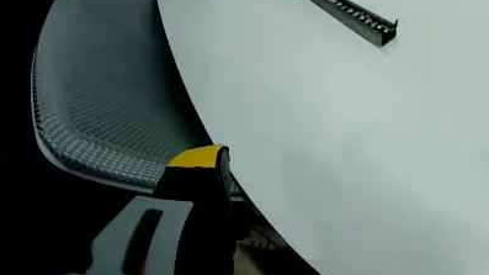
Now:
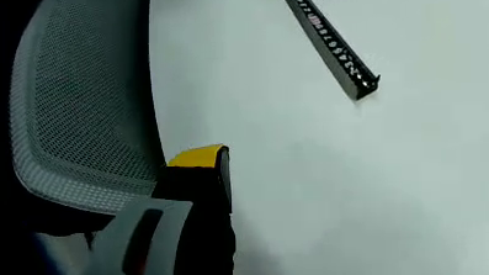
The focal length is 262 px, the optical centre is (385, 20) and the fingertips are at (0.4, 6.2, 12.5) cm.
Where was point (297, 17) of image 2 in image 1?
[312, 1]
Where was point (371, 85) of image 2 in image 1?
[390, 31]
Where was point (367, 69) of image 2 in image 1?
[384, 20]
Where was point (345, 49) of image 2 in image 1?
[362, 12]
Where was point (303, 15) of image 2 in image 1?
out of view
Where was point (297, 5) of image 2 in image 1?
out of view
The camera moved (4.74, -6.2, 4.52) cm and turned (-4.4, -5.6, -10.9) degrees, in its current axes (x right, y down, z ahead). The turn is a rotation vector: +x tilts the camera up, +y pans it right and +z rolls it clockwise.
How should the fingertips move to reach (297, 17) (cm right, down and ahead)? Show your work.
In image 1: (312, 1)
Lens distortion: small
With the camera's turn undone = (312, 1) rotated by (4.4, 5.6, 10.9) degrees = (345, -30)
Shift in x = 345 − 297 = 48 px
Pixels from centre = 345 − 385 = -40 px
Depth = (focal length × move right − pixels from centre × move ahead) / shift = (262 × 4.74 − (-40) × 4.52) / 48 = (1241.88 − (-180.8)) / 48 = 1422.68 / 48 = 29.6 cm
Right of the camera ≈ -10.4 cm
Down from the camera ≈ -0.4 cm
From the fingertips = (right, down, depth) − fingertips = (-10.4, -0.4, 29.6) − (0.4, 6.2, 12.5) = (-10.8, -6.6, 17.1) cm
Between the fingers? no
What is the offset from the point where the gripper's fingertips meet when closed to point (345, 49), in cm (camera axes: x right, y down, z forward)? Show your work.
In image 1: (362, 12)
Lens distortion: small
With the camera's turn undone = (362, 12) rotated by (4.4, 5.6, 10.9) degrees = (391, -10)
Shift in y = -10 − 49 = -59 px
Pixels from centre = -10 − 20 = -30 px
Depth = (focal length × move down − pixels from centre × move ahead) / shift = (262 × (-6.2) − (-30) × 4.52) / (-59) = (-1624.4 − (-135.6)) / (-59) = -1488.8 / (-59) = 25.2 cm
Right of the camera = (x − centre x) × depth / focal length = (345 − 385) × 25.2 / 262 = -3.8 cm
Down from the camera = (y − centre y) × depth / focal length = (49 − 20) × 25.2 / 262 = 2.8 cm
From the fingertips = (right, down, depth) − fingertips = (-3.8, 2.8, 25.2) − (0.4, 6.2, 12.5) = (-4.2, -3.4, 12.7) cm
Between the fingers? no
